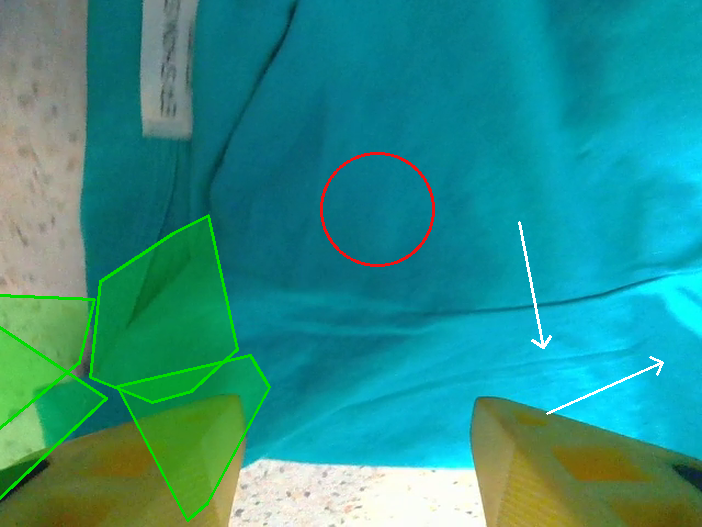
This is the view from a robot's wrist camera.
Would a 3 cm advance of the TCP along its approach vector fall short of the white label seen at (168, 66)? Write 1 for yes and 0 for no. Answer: 1
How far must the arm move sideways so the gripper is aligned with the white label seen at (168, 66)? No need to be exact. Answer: left 5 cm
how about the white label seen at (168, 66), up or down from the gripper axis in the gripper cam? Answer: up
